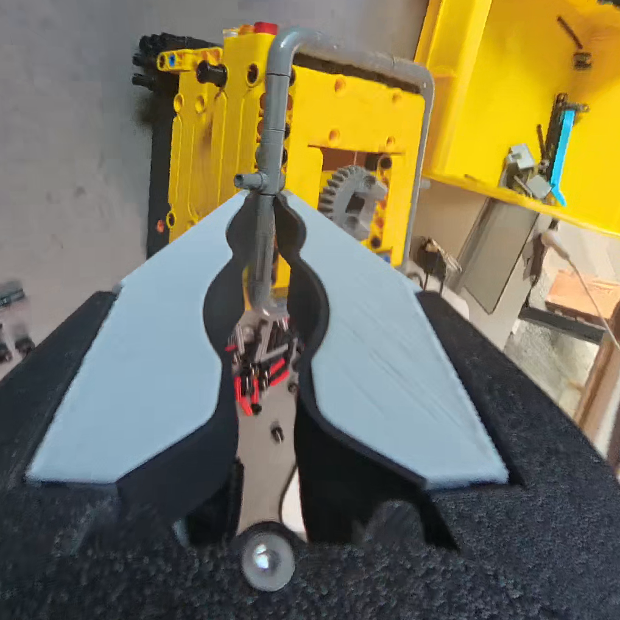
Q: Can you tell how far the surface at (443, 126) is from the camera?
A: about 11.6 inches
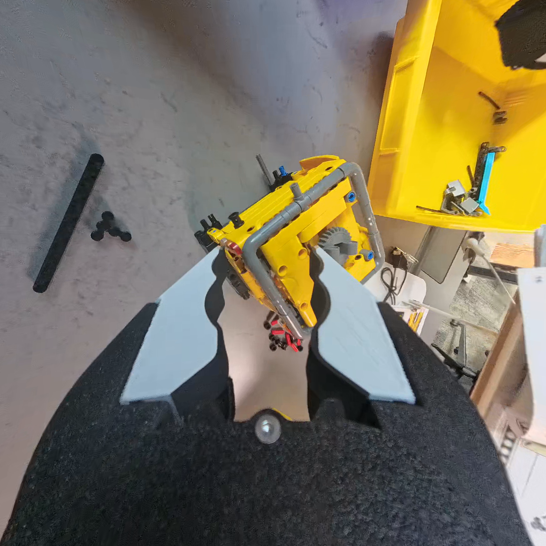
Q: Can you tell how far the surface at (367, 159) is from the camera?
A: about 11.5 inches
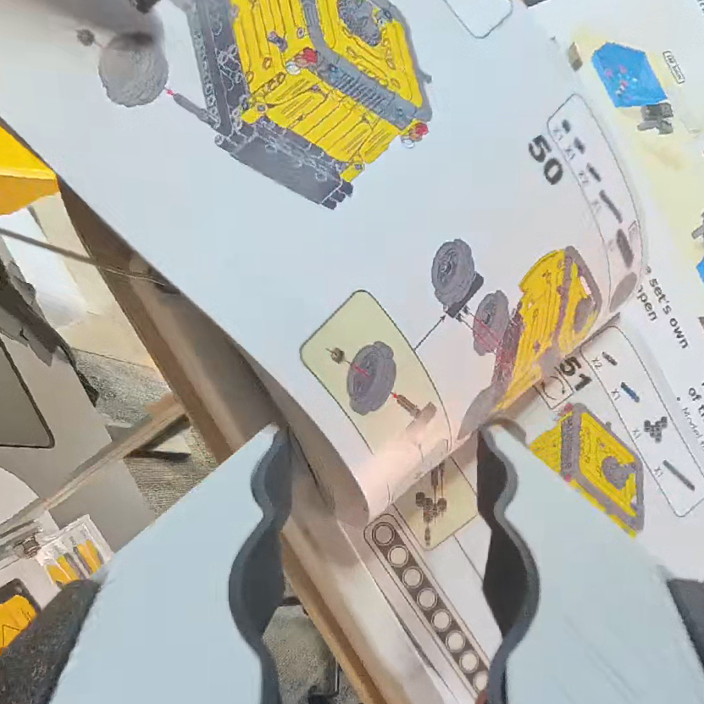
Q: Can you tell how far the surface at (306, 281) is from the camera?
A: about 6.3 inches
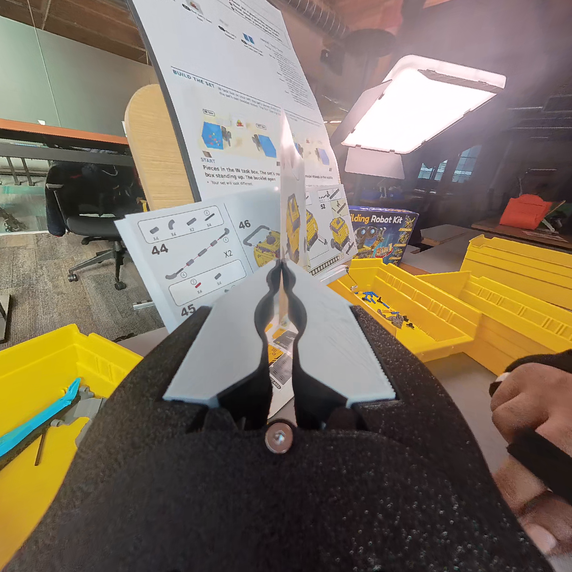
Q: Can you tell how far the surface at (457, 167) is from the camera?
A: about 153.6 inches
